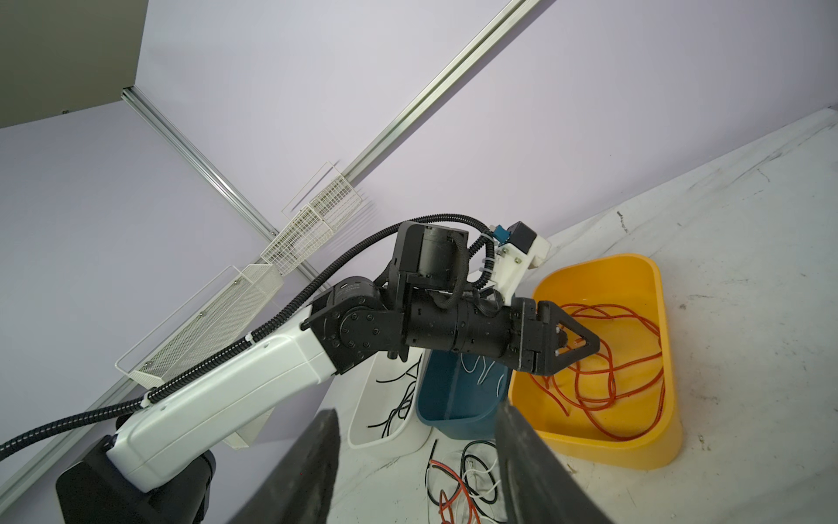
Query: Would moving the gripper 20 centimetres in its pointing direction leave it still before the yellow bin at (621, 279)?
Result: Yep
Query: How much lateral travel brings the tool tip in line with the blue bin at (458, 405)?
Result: 7.9 centimetres to the right
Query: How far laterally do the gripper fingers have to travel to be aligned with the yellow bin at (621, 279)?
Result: 29.7 centimetres to the right
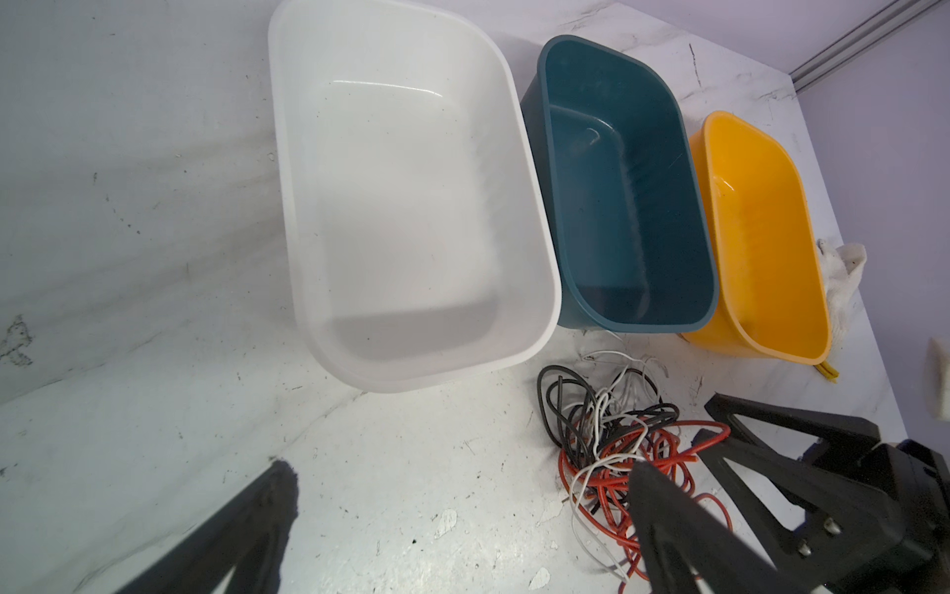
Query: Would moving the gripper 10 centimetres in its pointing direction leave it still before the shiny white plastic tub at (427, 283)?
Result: Yep
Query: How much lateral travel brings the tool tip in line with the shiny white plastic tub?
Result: 2.8 centimetres to the left
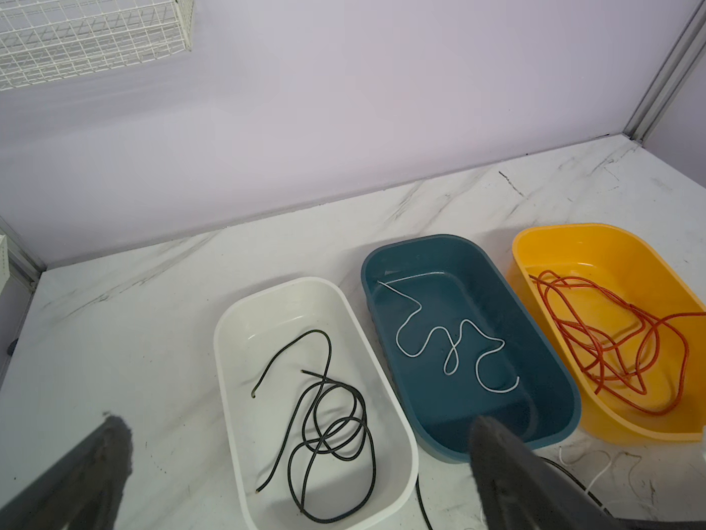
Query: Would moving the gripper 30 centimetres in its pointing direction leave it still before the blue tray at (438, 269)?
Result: Yep
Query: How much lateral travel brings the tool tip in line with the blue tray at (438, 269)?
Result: 19.9 centimetres to the right
